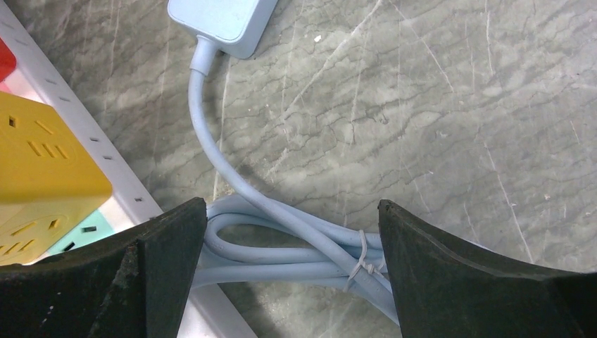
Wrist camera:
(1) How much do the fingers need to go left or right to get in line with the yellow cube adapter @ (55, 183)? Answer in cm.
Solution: Left: 9.8 cm.
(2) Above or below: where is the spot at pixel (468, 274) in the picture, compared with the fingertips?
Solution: Below.
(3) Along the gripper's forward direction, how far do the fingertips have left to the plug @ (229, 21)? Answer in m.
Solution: 0.077 m.
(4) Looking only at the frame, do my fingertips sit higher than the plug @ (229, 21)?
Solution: No.
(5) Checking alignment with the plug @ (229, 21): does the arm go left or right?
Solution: Left.
